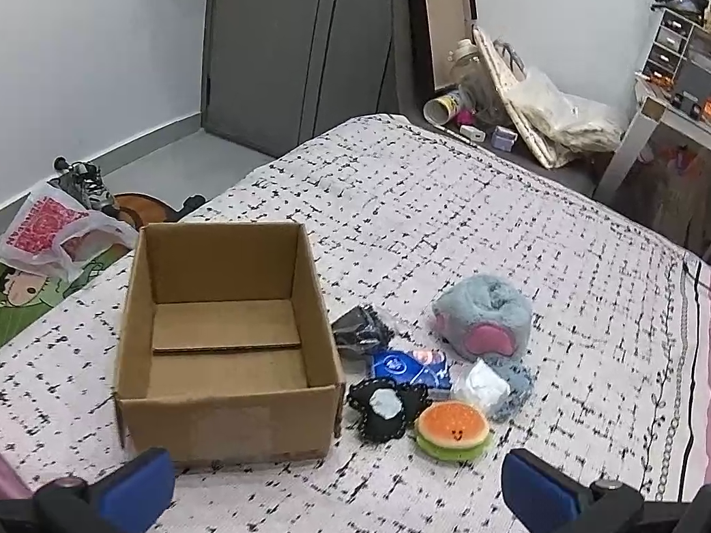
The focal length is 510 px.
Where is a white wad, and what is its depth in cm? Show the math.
Position in the image: (479, 383)
Edge pixels: (464, 376), (499, 407)
Apparent size = √((499 − 464)² + (407 − 376)²) = 47 px
Real size ≈ 4.0 cm
Depth = focal length × real size ÷ apparent size = 510 × 4.0 ÷ 47 = 43.4 cm
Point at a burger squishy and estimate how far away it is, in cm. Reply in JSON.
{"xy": [453, 428], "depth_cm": 38.9}
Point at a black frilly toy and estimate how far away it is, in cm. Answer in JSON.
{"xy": [385, 407], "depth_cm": 41.4}
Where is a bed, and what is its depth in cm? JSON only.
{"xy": [550, 258], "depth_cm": 65.1}
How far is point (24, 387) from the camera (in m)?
0.383
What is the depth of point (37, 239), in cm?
107.8
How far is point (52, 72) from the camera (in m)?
1.116
